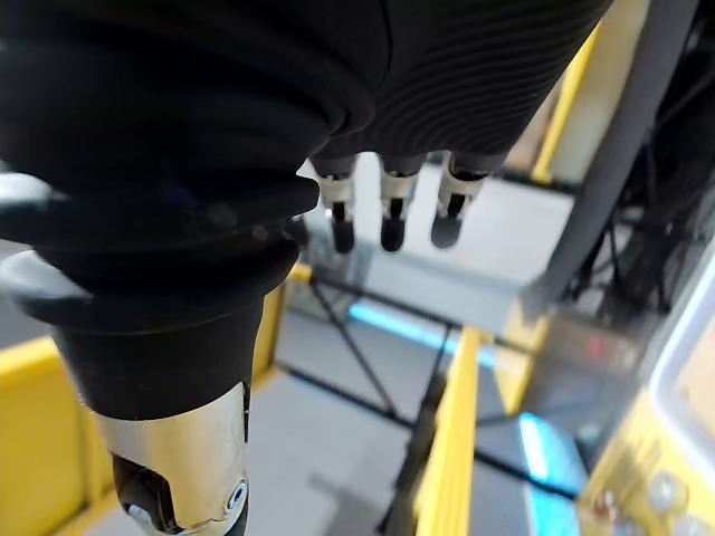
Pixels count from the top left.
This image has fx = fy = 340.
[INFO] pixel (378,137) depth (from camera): 8.5 centimeters
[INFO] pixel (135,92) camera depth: 4.6 centimeters
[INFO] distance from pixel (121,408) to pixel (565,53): 11.3 centimeters
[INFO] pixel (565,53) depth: 6.5 centimeters
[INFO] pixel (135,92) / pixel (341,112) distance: 3.4 centimeters
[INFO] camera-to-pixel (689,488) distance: 59.5 centimeters
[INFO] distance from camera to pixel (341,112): 6.5 centimeters
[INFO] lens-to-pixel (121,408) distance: 6.9 centimeters
